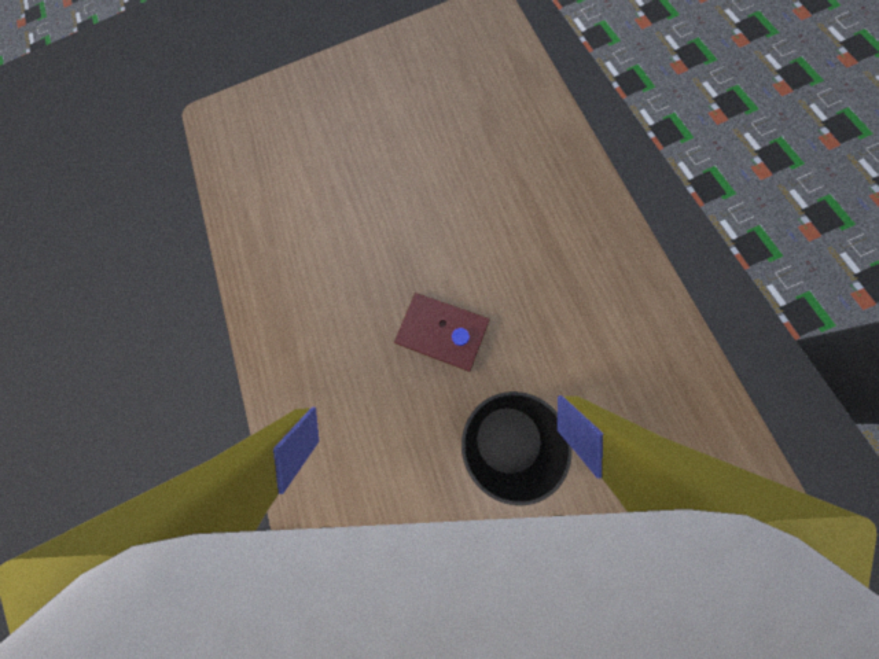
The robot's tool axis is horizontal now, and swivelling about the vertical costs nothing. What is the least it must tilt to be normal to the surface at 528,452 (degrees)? 89
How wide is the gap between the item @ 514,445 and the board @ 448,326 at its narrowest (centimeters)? 3.3
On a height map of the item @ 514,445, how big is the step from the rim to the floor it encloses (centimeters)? 5.3
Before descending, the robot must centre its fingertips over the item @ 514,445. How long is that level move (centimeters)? 4.5
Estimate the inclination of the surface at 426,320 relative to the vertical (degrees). 90
